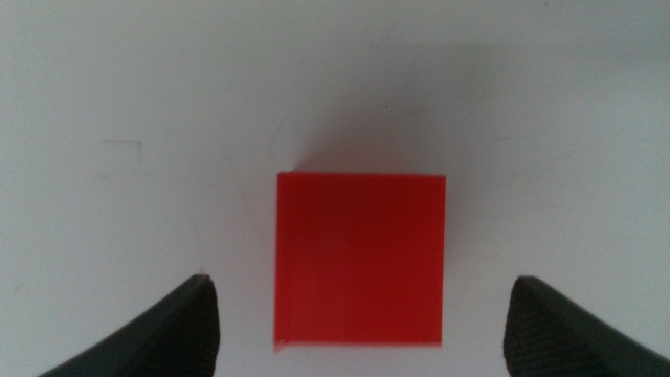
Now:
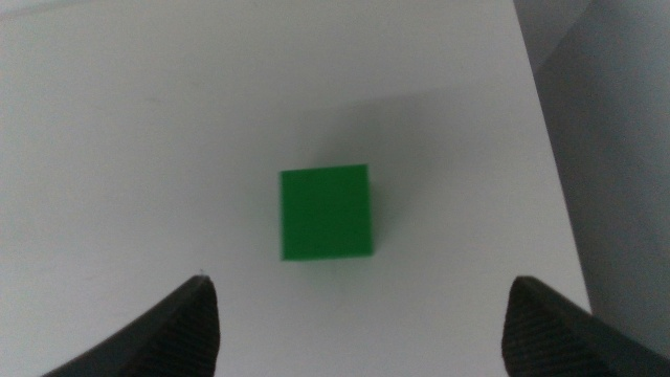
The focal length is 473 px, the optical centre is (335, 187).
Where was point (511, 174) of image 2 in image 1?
out of view
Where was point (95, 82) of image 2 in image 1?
out of view
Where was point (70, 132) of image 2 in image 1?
out of view
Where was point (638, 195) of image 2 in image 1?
out of view
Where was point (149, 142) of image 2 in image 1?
out of view
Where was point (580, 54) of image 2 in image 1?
out of view
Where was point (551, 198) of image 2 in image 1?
out of view
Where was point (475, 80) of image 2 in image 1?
out of view
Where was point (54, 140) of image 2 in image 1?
out of view
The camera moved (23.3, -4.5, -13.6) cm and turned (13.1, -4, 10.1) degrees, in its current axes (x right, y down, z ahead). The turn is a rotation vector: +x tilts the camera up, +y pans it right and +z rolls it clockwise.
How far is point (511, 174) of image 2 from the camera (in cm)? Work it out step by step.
In image 1: out of view, so can't triangulate
Depth ≈ 30.6 cm
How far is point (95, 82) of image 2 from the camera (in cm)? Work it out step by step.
In image 1: out of view, so can't triangulate
Depth ≈ 33.3 cm
